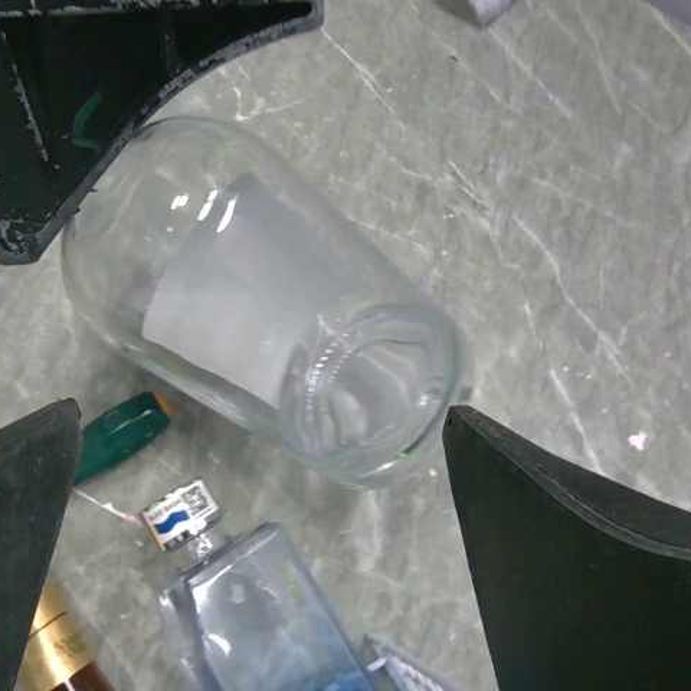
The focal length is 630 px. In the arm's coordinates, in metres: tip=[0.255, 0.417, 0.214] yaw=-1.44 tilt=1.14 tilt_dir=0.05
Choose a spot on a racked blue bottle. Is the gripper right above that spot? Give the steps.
Racked blue bottle: pixel (246, 648)
Spot straight below the gripper: (209, 470)
Error right in the picture ≈ 0.021 m
Error up in the picture ≈ -0.089 m
Picture right, in the arm's axes = (cos(yaw), sin(yaw)) = (cos(-1.44), sin(-1.44)) = (0.130, -0.991)
Picture up, in the arm's axes = (-sin(yaw), cos(yaw)) = (0.991, 0.130)
Move = error right · picture right + error up · picture up = 0.021 · (0.130, -0.991) + (-0.089) · (0.991, 0.130) = (-0.085, -0.032) m
New position = tip + move = (0.255, 0.417) + (-0.085, -0.032) = (0.170, 0.385) m
Distance to move = √((-0.085)² + (-0.032)²) = 0.091 m
Lined up (within 0.02 m)? 0.091 ≥ 0.02, so no
